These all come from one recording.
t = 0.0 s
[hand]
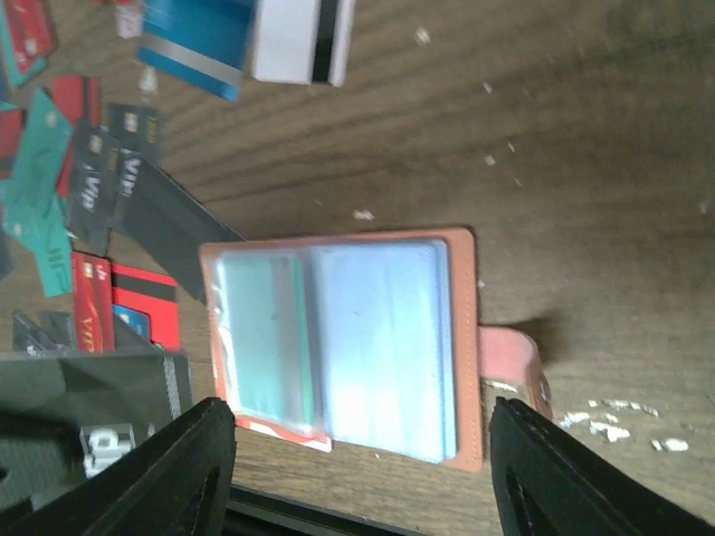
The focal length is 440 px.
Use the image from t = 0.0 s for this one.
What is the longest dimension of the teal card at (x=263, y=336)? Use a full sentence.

At its longest, the teal card at (x=263, y=336) measures roughly 3.6 inches.

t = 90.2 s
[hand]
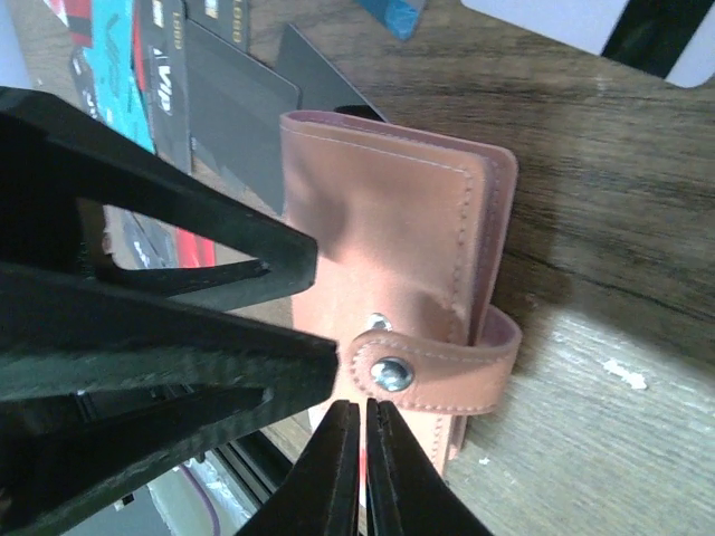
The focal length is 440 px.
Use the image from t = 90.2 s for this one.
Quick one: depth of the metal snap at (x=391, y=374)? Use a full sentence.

Seen from the camera, the metal snap at (x=391, y=374) lies at a depth of 4.1 inches.

